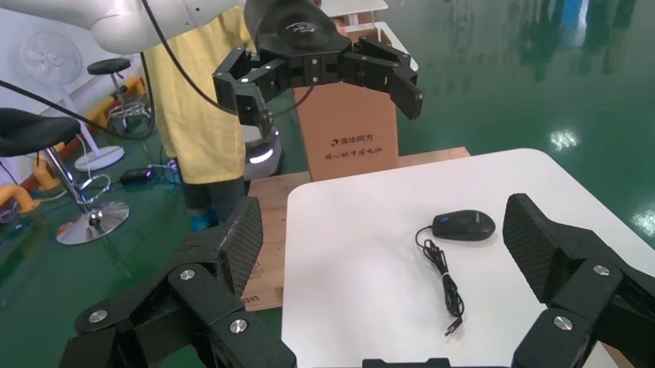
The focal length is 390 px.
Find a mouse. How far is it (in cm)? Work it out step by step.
Location: (467, 226)
Edge pixels: (432, 225), (495, 225)
Span in pixels = 495 − 432 = 63 px
Actual span ≈ 10.2 cm
Depth = focal length × actual span / span in pixels = 390 × 10.2 / 63 = 63.1 cm
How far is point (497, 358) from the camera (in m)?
0.46
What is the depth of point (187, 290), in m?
0.09
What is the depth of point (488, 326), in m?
0.50
